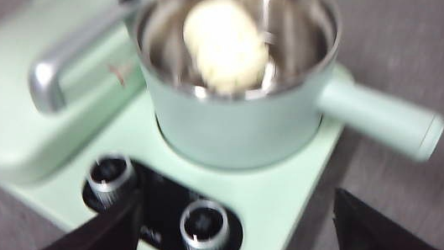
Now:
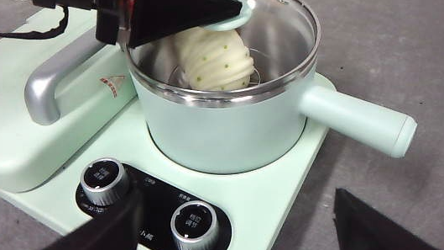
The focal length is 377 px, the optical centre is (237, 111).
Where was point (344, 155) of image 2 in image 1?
[359, 153]
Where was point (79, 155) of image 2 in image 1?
[85, 147]
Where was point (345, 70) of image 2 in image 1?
[362, 60]
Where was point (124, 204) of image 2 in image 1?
on the gripper
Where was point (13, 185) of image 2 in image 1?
[18, 178]
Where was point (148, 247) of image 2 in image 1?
[156, 248]
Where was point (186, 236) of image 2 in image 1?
[196, 237]
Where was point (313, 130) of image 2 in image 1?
[329, 126]
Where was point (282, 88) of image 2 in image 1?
[300, 85]
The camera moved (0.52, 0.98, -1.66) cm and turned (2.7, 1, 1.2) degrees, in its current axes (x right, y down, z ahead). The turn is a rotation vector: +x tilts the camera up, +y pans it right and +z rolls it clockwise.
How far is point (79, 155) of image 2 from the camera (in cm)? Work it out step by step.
Match in image 1: (85, 147)
Lens distortion: small
Corrected for the turn = (85, 147) rotated by (-2.7, -1, -1.2) degrees = (77, 169)
Parallax in y = 169 - 155 = 14 px
Pixels from centre = 169 - 111 = 58 px
Depth = (focal length * move down - pixels from centre * move ahead) / parallax = (377 * 0.98 - 58 * (-1.66)) / 14 = (369.46 - (-96.28)) / 14 = 465.74 / 14 = 33.3 cm
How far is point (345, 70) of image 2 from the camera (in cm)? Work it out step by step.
Match in image 1: (362, 60)
Lens distortion: small
Corrected for the turn = (362, 60) rotated by (-2.7, -1, -1.2) degrees = (353, 76)
Parallax in x = 353 - 345 = 8 px, too small to triangulate
Depth ≈ 49.3 cm
